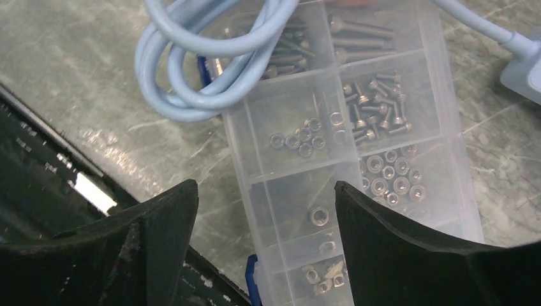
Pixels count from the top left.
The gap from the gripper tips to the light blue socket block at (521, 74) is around eighteen centimetres.
